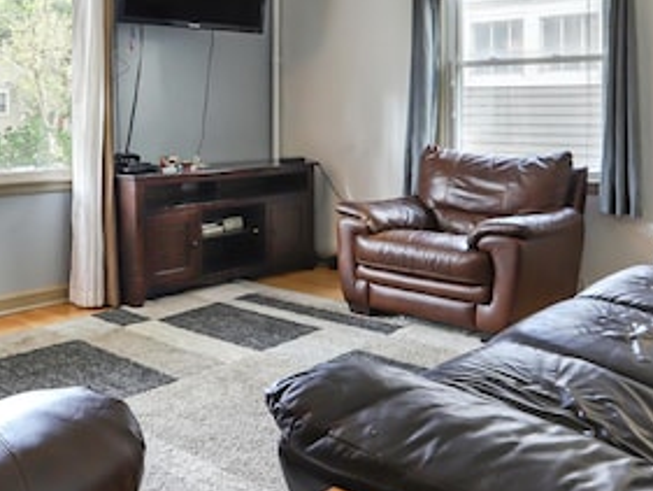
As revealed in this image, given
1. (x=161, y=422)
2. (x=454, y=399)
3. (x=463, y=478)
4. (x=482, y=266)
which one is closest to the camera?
(x=463, y=478)

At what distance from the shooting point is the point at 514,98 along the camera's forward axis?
4.55 m

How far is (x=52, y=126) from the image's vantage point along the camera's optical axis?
4.08m

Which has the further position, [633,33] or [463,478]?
[633,33]

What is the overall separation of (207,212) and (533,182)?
6.00 feet

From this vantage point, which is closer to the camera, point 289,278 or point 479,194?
point 479,194

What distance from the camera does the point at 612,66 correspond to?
4039mm

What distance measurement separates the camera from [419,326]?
3899 millimetres

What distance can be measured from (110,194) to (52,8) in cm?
112

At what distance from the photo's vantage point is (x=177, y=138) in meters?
4.79

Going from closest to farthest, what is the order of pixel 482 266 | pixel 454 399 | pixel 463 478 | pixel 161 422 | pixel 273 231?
pixel 463 478, pixel 454 399, pixel 161 422, pixel 482 266, pixel 273 231

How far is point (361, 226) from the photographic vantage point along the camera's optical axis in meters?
4.05

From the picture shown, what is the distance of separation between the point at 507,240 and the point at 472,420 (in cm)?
252

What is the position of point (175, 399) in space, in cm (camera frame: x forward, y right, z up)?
(281, -56, -56)

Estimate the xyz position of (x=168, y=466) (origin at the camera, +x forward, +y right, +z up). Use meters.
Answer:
(2.28, -0.48, -0.65)

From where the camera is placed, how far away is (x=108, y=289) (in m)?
4.09

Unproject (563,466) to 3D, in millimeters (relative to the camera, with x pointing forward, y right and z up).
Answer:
(1037, 288, -269)

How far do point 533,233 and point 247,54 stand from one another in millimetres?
2512

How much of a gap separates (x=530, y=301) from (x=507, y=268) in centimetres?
24

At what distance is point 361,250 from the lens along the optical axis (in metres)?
4.02

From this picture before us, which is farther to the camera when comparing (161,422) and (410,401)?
(161,422)

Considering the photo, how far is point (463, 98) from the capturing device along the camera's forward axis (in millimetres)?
4708

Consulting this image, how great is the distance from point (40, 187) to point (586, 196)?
2.95 metres
